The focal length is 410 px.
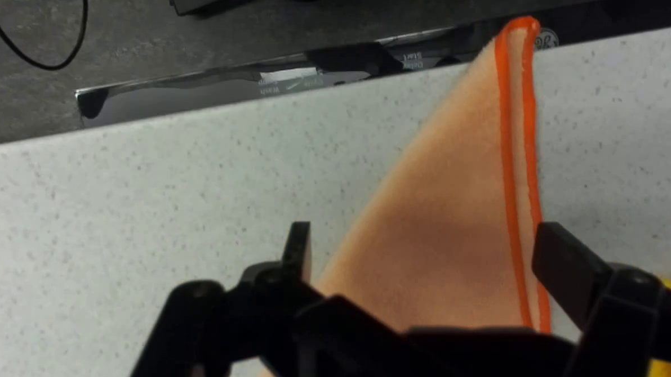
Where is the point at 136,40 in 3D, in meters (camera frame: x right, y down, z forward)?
(-0.531, -0.397, 1.105)

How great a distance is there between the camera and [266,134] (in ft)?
0.733

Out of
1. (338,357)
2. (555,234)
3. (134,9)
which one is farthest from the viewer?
(134,9)

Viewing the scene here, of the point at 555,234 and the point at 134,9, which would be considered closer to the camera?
the point at 555,234

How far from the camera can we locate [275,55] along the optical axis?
1.102 metres

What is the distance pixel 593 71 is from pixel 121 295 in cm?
29.2

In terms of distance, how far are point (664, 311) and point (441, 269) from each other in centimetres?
13.4

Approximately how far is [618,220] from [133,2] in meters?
1.204

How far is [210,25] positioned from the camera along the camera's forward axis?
1089 millimetres

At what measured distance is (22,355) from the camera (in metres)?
0.257

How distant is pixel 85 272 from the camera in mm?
244

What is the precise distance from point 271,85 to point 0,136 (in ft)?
4.241

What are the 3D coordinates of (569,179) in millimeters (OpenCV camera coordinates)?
(130, -5, 229)

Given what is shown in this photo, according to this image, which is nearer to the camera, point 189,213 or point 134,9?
point 189,213

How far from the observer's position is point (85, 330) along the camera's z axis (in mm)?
252

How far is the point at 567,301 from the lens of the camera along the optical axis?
13.5 cm

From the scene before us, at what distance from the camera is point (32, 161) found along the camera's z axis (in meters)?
0.229

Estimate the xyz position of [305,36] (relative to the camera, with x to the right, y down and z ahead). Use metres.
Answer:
(-0.078, -0.402, 1.085)

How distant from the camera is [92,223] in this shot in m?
0.236

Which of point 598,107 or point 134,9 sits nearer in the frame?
point 598,107

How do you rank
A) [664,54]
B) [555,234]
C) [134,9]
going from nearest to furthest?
[555,234] < [664,54] < [134,9]

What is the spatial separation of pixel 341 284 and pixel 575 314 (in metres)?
0.133

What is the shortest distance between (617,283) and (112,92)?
0.302 meters
